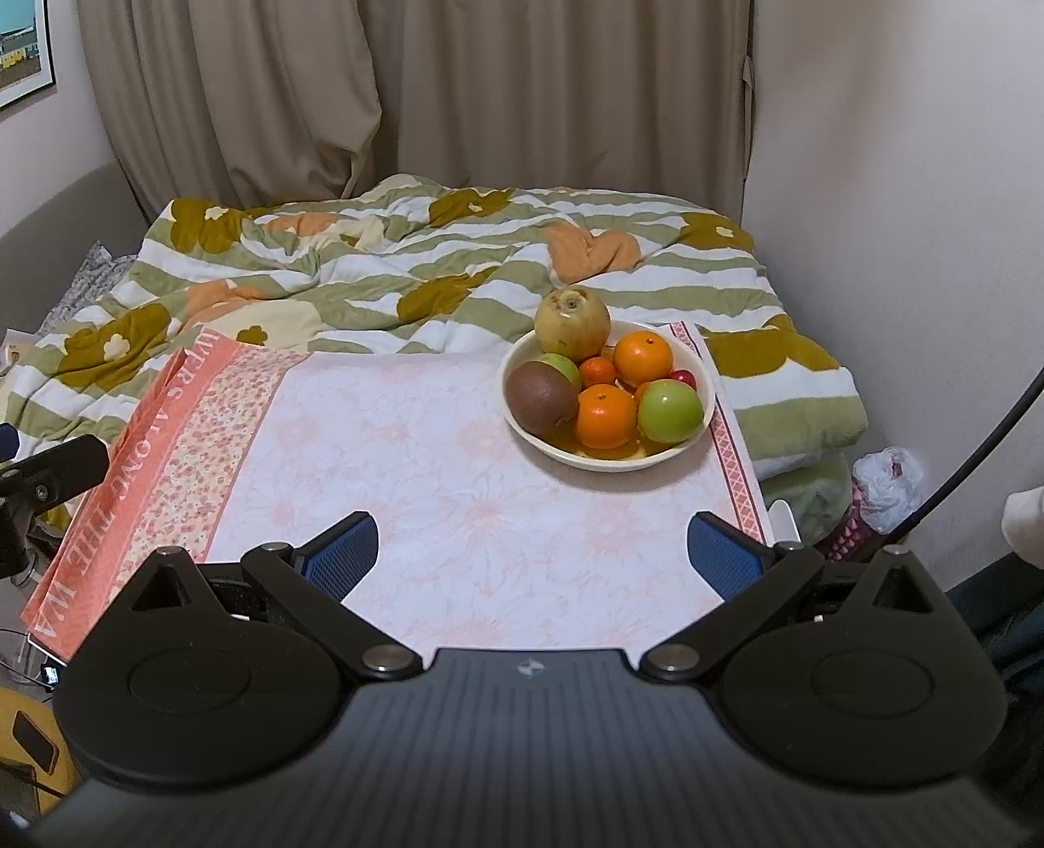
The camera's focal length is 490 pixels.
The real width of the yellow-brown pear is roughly 70 mm.
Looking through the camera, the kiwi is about 385 mm away.
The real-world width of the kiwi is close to 51 mm.
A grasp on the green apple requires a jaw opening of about 54 mm.
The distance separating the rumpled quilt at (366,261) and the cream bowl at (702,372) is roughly 807 mm.
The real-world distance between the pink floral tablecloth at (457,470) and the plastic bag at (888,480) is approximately 739 mm.
